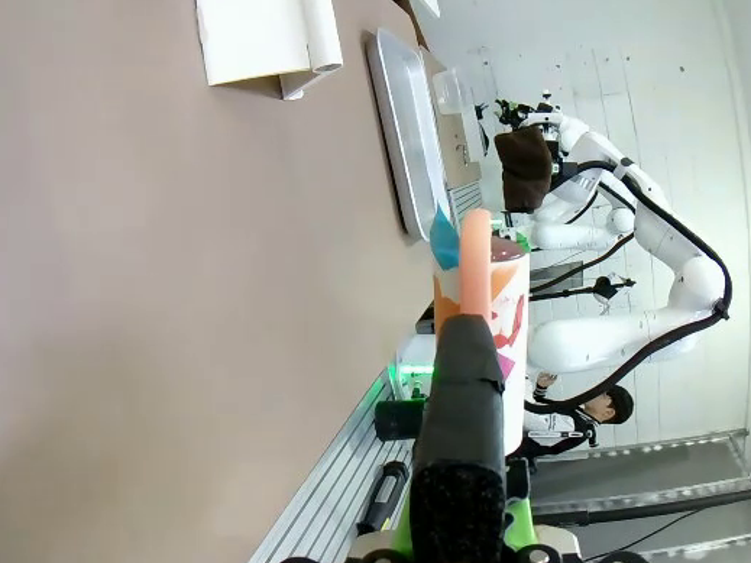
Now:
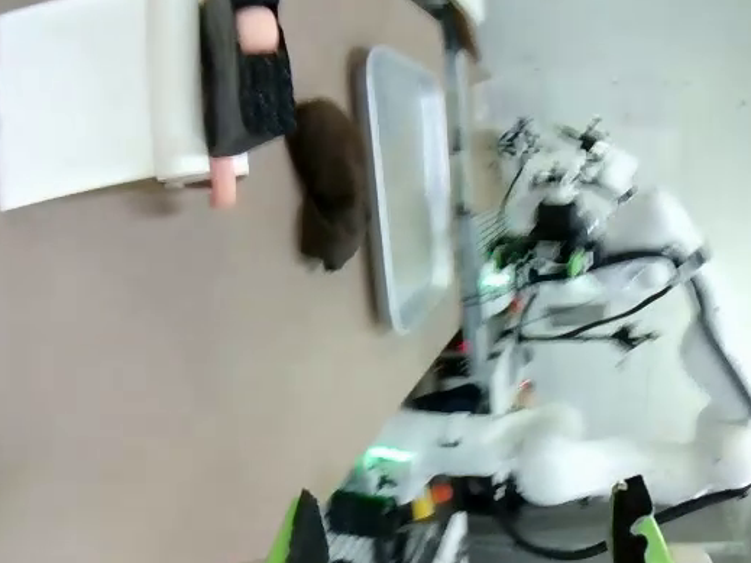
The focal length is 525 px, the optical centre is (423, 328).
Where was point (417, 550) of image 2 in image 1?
hidden
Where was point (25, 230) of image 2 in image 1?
[220, 102]
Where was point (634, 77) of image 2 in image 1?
[578, 53]
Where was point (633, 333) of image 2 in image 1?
[612, 281]
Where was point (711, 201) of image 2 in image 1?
[666, 158]
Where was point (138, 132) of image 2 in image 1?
[299, 42]
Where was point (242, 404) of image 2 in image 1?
[336, 258]
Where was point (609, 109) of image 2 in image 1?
[557, 89]
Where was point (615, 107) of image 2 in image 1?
[563, 88]
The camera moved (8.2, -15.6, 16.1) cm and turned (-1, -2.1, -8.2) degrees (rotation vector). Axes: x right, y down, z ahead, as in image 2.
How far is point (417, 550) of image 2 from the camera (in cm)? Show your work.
In image 1: hidden, so can't triangulate
Depth ≈ 114.6 cm
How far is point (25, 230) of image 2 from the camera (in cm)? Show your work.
In image 1: (220, 102)
Lens distortion: too large to triangulate
Depth ≈ 20.9 cm
